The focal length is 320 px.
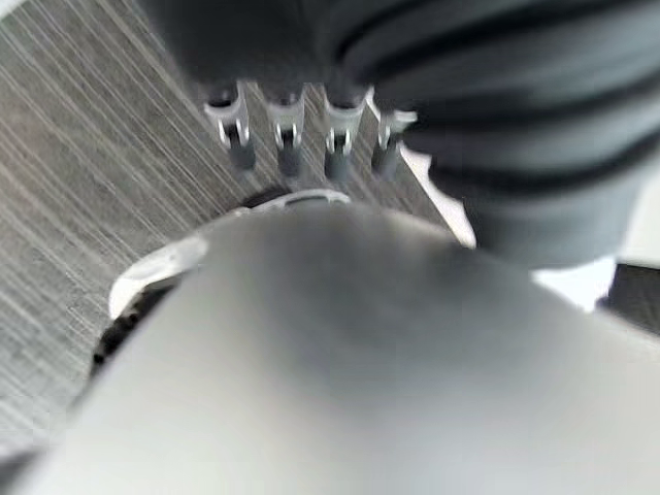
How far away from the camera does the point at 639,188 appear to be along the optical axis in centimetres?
8.0

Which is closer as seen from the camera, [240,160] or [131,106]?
[240,160]

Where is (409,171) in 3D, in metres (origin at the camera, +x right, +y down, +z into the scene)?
(0.147, -0.192, 0.652)

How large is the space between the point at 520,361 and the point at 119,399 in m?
0.12

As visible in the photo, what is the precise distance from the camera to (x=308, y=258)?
13.6cm

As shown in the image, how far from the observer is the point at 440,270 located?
121mm

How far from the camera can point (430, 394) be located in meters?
0.08

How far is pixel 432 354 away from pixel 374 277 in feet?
0.12

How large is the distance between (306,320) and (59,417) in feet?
2.62

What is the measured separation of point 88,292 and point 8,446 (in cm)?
36.5

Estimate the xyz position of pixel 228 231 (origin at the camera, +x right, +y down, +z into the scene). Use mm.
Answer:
(-56, -18, 167)

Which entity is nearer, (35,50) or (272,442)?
(272,442)

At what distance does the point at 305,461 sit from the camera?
0.08 m

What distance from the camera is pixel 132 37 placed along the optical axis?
51.4 centimetres

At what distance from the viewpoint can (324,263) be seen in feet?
0.43

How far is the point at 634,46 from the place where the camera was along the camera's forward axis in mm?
37

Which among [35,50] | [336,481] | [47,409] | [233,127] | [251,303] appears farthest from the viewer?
[47,409]

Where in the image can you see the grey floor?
[72,186]
